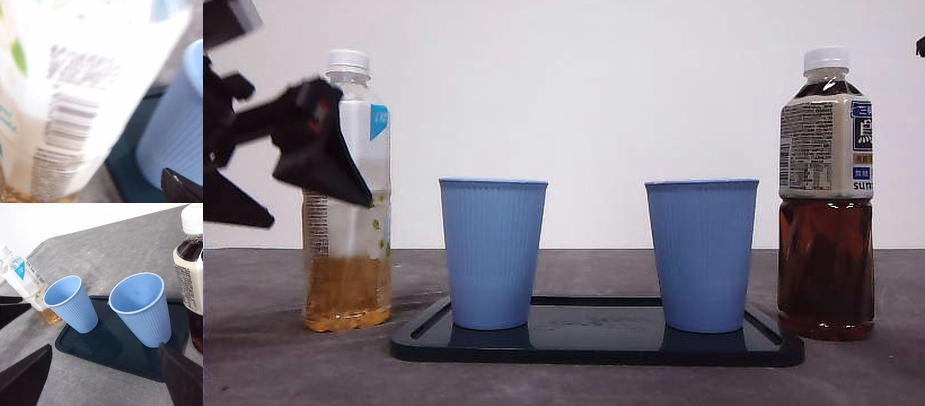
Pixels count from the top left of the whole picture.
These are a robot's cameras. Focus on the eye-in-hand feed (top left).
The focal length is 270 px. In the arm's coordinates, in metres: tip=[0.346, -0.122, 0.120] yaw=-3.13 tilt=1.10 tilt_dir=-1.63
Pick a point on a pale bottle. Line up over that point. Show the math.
Pale bottle: pixel (64, 101)
Going straight down, the gripper lands at: (64, 178)
Offset right in the picture ≈ -0.008 m
Offset up in the picture ≈ -0.001 m
Picture right, in the arm's axes = (cos(yaw), sin(yaw)) = (cos(-3.13), sin(-3.13)) = (-1.000, -0.012)
Picture up, in the arm's axes = (-sin(yaw), cos(yaw)) = (0.012, -1.000)
Move = offset right × picture right + offset up × picture up = -0.008 × (-1.000, -0.012) + (-0.001) × (0.012, -1.000) = (0.008, 0.001) m
Goal = tip + move = (0.346, -0.122) + (0.008, 0.001) = (0.354, -0.121) m
Length of the move = √(0.008² + 0.001²) = 0.008 m
Already lined up (within 0.02 m)? 0.008 < 0.02, so yes
